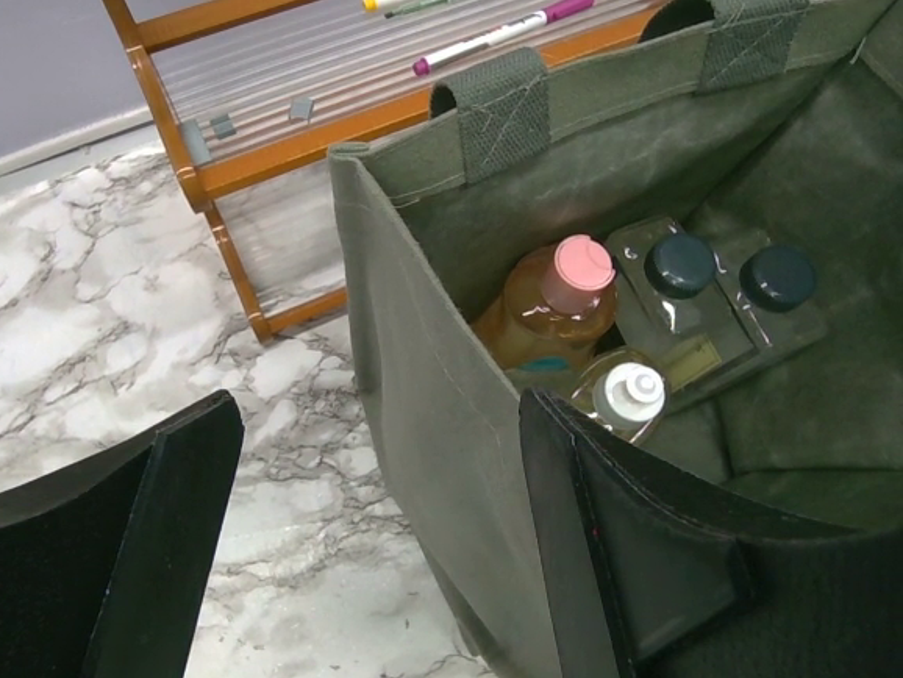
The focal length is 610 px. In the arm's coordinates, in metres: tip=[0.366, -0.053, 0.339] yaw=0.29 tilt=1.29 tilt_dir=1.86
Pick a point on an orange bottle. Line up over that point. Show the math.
Orange bottle: at (553, 310)
Where the gripper would land: (387, 531)
Gap right in the image ≈ 0.088 m
Gap up in the image ≈ 0.094 m
Image right, in the arm's axes = (cos(yaw), sin(yaw)) = (cos(0.29), sin(0.29)) = (0.958, 0.286)
Image up, in the arm's axes = (-sin(yaw), cos(yaw)) = (-0.286, 0.958)
Move = gap right · image right + gap up · image up = 0.088 · (0.958, 0.286) + 0.094 · (-0.286, 0.958) = (0.057, 0.115) m
Goal = tip + move = (0.366, -0.053) + (0.057, 0.115) = (0.423, 0.062) m
Distance to move = √(0.057² + 0.115²) = 0.128 m
Already lined up (within 0.02 m)? 0.128 ≥ 0.02, so no
